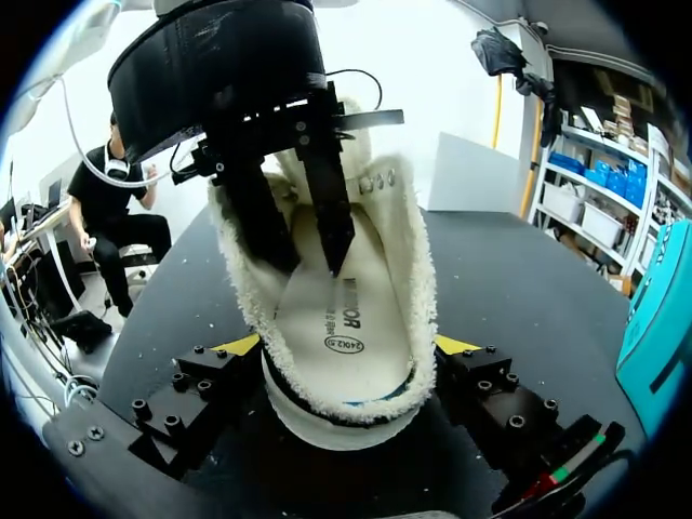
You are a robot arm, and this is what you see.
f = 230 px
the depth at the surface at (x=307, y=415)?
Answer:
about 64 mm
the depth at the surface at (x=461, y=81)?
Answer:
about 1153 mm
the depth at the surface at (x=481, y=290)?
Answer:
about 182 mm
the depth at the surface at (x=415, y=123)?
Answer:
about 1327 mm
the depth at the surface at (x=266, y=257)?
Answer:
about 139 mm
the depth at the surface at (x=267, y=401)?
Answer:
about 91 mm
